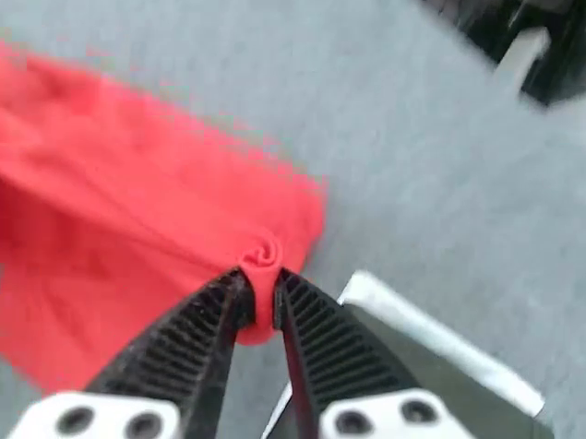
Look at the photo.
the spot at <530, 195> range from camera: 37.2 cm
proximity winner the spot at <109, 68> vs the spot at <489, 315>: the spot at <109, 68>
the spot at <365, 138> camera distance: 33.1 cm
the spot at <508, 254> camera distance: 36.1 cm
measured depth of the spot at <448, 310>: 34.1 cm
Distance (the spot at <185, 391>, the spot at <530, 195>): 37.3 cm
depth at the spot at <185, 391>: 8.1 cm
